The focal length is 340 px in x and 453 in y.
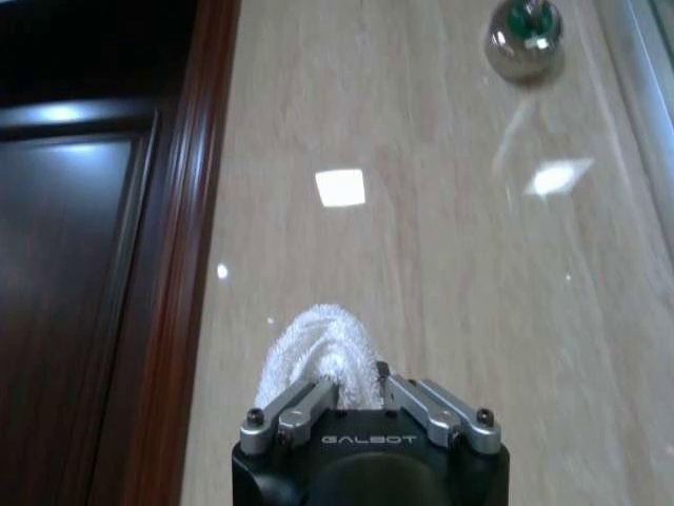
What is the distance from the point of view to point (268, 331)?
15.15 inches

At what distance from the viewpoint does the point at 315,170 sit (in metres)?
0.428

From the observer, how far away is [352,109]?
0.446 metres

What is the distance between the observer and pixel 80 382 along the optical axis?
49.1 centimetres

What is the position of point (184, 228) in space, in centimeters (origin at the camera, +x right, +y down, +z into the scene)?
(-18.4, -2.7, 40.3)

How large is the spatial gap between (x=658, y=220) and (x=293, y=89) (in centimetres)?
44.4

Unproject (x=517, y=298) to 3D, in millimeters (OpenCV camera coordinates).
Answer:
(190, 32, 363)

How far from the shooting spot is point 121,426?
46.7 centimetres

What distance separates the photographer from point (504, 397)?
0.336m

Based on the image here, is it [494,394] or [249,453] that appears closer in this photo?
[249,453]

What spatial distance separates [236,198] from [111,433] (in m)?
0.304

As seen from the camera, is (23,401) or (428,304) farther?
(23,401)

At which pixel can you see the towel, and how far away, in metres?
(321, 342), 0.189 metres

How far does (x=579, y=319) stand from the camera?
1.143ft

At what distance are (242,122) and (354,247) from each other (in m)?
0.201

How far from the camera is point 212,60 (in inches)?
18.67

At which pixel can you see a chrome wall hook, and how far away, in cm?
(523, 36), 39.9 cm

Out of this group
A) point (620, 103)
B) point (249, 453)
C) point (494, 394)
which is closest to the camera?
point (249, 453)

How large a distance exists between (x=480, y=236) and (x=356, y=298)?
151 millimetres
